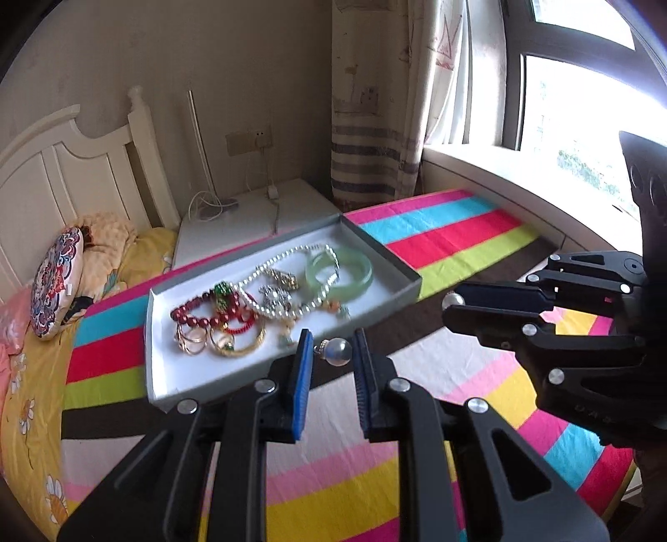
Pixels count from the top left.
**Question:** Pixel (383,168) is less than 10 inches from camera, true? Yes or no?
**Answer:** No

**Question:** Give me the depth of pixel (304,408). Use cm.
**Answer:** 8.0 centimeters

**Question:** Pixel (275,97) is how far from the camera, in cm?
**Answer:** 79.5 centimeters

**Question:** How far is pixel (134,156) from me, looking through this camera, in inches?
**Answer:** 25.5 inches

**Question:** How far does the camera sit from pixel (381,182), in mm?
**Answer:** 779 millimeters

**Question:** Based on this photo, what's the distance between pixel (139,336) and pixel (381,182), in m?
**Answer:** 0.760 meters

